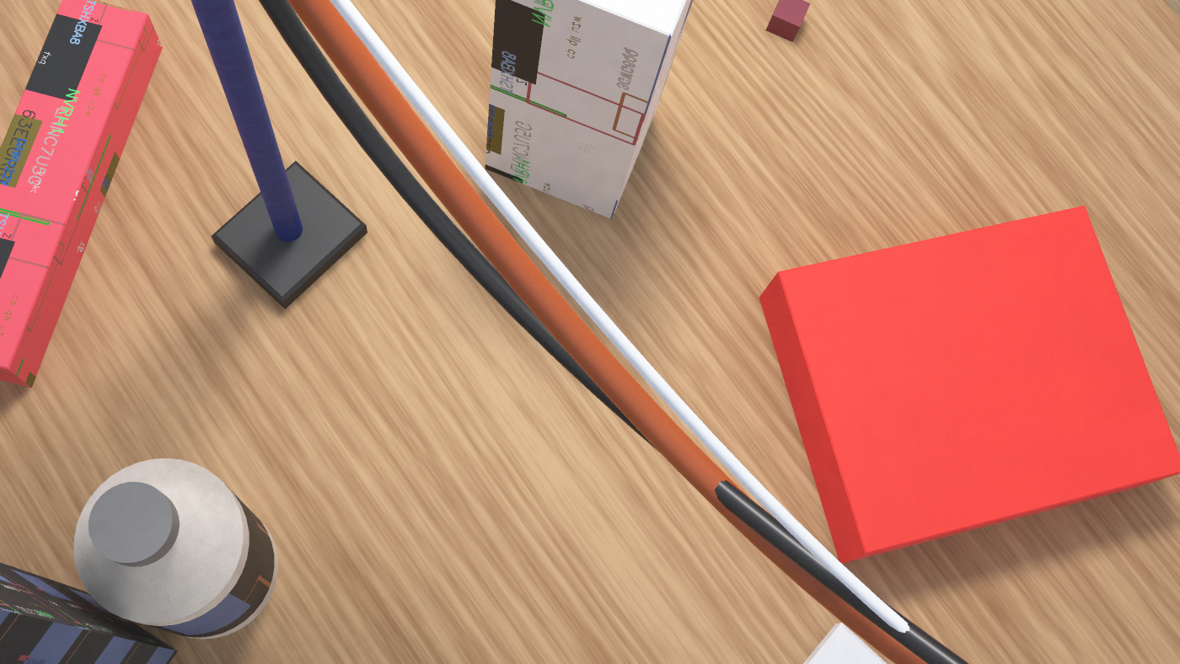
How far away from the viewer does the block at (x=787, y=18) sit (cm)? Number only. 72.7
Can you tell if the surface at (x=423, y=160) is closer to the camera than the surface at (x=72, y=459)? Return a boolean. True
Need depth of the surface at (x=423, y=104) from the camera. [cm] Number only. 37.2
Please tell me the depth of the box at (x=965, y=382) as seen from the camera. [cm] Number only. 64.6
what's the real distance the surface at (x=72, y=459) to the bottle at (x=174, y=550)
[cm] Number only. 17.4
camera to the bottle at (x=174, y=550) distance pls
[cm] Number only. 49.0
